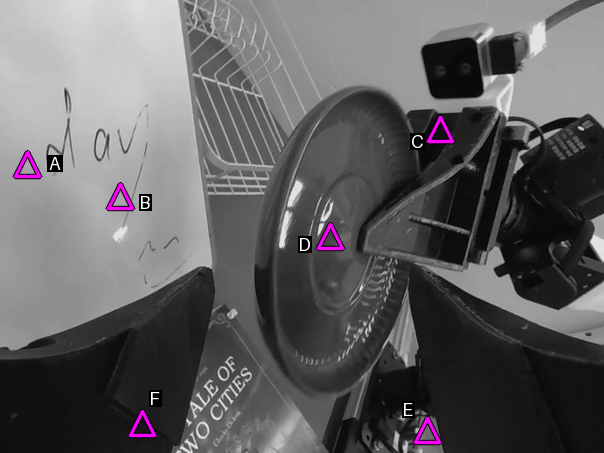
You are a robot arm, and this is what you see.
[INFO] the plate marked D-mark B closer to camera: plate marked D
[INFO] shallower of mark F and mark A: mark F
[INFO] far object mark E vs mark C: mark E
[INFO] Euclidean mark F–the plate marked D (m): 0.104
